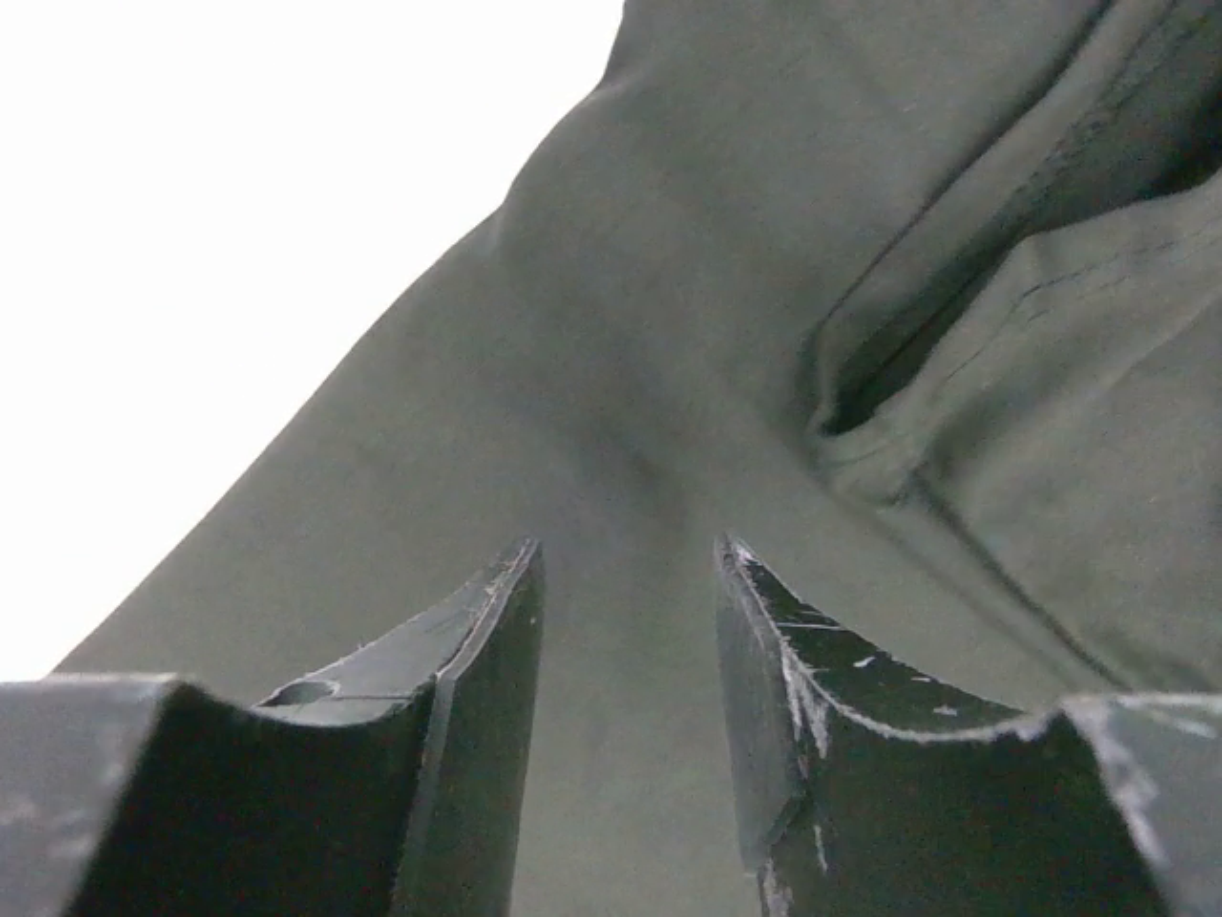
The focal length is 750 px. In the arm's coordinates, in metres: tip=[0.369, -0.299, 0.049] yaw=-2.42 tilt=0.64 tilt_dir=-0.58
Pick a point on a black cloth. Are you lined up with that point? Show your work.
Black cloth: at (846, 287)
Spot straight below the gripper: (650, 511)
Gap right in the image: about 0.041 m
Gap up in the image: about 0.052 m
Image right, in the arm's axes = (cos(yaw), sin(yaw)) = (cos(-2.42), sin(-2.42)) = (-0.751, -0.661)
Image up, in the arm's axes = (-sin(yaw), cos(yaw)) = (0.661, -0.751)
Move = gap right * image right + gap up * image up = 0.041 * (-0.751, -0.661) + 0.052 * (0.661, -0.751) = (0.004, -0.066) m
Goal = tip + move = (0.369, -0.299) + (0.004, -0.066) = (0.373, -0.365) m
Length of the move = sqrt(0.004^2 + (-0.066)^2) = 0.066 m
Lined up (within 0.02 m)? 0.066 >= 0.02, so no
